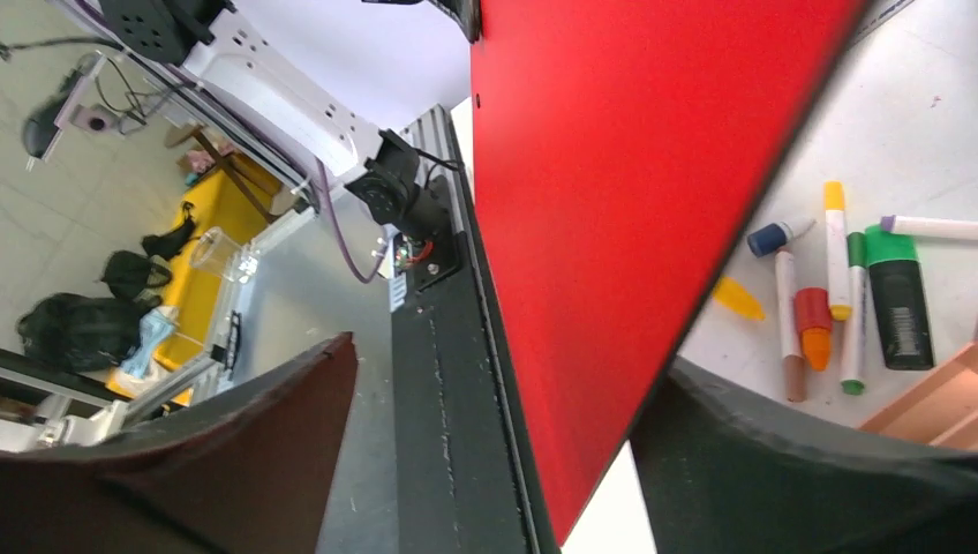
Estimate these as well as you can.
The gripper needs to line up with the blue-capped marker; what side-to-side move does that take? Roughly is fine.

23 centimeters to the right

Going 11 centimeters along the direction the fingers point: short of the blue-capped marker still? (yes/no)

yes

